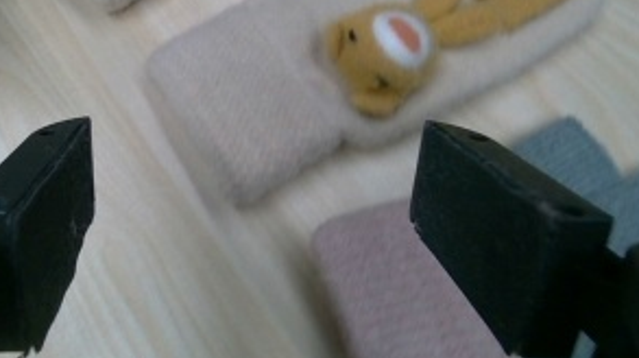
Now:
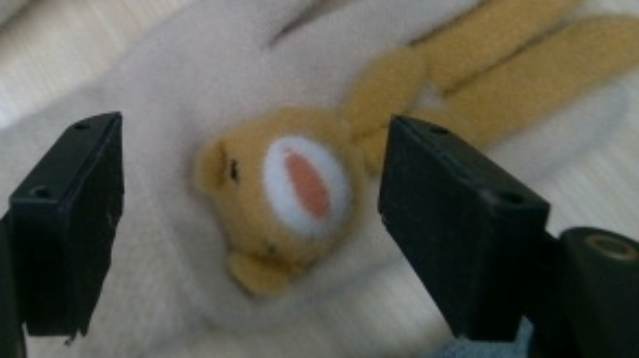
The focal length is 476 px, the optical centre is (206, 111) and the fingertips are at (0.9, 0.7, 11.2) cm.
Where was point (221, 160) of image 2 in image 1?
[340, 32]
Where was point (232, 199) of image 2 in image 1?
[351, 54]
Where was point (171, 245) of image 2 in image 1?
[310, 92]
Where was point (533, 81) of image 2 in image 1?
out of view
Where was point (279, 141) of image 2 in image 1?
[380, 15]
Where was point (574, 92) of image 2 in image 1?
out of view
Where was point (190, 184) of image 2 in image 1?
[316, 57]
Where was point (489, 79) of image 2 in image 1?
out of view
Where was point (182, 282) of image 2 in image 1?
[322, 111]
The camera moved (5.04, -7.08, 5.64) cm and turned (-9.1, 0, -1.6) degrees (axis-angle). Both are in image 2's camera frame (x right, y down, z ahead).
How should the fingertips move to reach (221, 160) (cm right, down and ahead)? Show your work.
In image 1: (340, 32)
Lens distortion: small
With the camera's turn undone = (340, 32) rotated by (9.1, 0, 1.6) degrees = (349, -44)
Parallax in y = -44 − 160 = -204 px
Pixels from centre = -44 − 111 = -155 px
Depth = (focal length × move down − pixels from centre × move ahead) ÷ parallax = (476 × (-7.08) − (-155) × 5.64) ÷ (-204) = (-3370.08 − (-874.2)) ÷ (-204) = -2495.88 ÷ (-204) = 12.2 cm
Right of the camera = (x − centre x) × depth ÷ focal length = (221 − 206) × 12.2 ÷ 476 = 0.4 cm
Down from the camera = (y − centre y) × depth ÷ focal length = (160 − 111) × 12.2 ÷ 476 = 1.3 cm
Offset = (right, down, depth) − fingertips = (0.4, 1.3, 12.2) − (0.9, 0.7, 11.2) = (-0.5, 0.6, 1.0) cm
Between the fingers? maybe
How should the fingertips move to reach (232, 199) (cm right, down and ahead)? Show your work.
In image 1: (351, 54)
Lens distortion: small
With the camera's turn undone = (351, 54) rotated by (9.1, 0, 1.6) degrees = (358, -21)
Parallax in y = -21 − 199 = -220 px
Pixels from centre = -21 − 111 = -132 px
Depth = (focal length × move down − pixels from centre × move ahead) ÷ parallax = (476 × (-7.08) − (-132) × 5.64) ÷ (-220) = (-3370.08 − (-744.48)) ÷ (-220) = -2625.6 ÷ (-220) = 11.9 cm
Right of the camera = (x − centre x) × depth ÷ focal length = (232 − 206) × 11.9 ÷ 476 = 0.7 cm
Down from the camera = (y − centre y) × depth ÷ focal length = (199 − 111) × 11.9 ÷ 476 = 2.2 cm
Offset = (right, down, depth) − fingertips = (0.7, 2.2, 11.9) − (0.9, 0.7, 11.2) = (-0.2, 1.5, 0.7) cm
Between the fingers? maybe
